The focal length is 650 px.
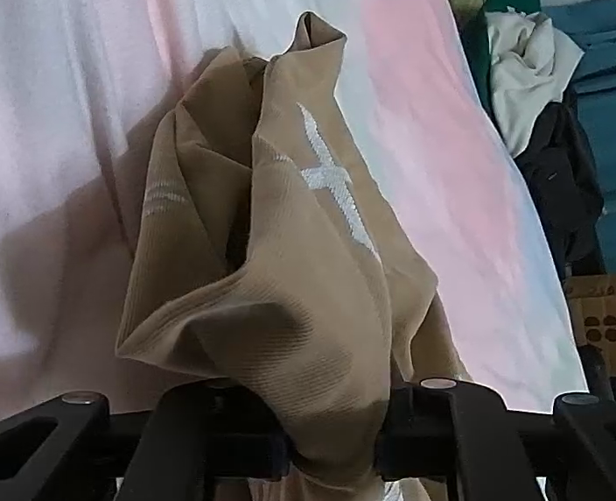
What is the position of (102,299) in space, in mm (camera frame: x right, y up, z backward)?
(-61, -15, -188)

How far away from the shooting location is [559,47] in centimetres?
145.8

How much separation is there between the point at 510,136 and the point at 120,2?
1.251 m

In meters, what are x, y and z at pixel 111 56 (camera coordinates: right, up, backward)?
(-0.067, 0.065, -0.206)

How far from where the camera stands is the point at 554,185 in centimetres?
140.3

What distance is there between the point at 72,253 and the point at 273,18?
186 millimetres

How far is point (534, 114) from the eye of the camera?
1.338m

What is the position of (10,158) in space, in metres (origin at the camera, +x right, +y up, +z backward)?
(-0.082, 0.024, -0.165)

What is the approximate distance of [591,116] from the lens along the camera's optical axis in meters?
1.782

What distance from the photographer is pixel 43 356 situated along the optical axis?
166 mm

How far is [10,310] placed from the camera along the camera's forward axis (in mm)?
158

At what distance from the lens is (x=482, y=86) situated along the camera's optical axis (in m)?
1.319

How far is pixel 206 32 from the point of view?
26.0 centimetres

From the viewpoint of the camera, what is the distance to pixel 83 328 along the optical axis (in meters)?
0.180
